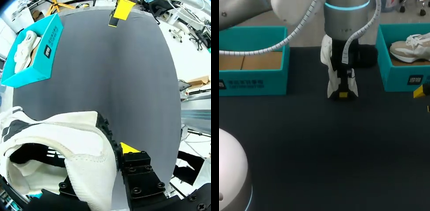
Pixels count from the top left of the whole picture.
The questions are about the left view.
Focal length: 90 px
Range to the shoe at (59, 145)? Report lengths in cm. Somewhere near 6 cm.
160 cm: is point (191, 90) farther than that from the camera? No
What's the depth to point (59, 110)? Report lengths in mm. Around 365 mm.
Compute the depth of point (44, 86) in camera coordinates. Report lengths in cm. Close to 37 cm.
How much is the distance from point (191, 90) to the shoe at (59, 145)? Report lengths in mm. The distance is about 1442 mm.
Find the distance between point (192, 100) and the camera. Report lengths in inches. 21 in from the camera.
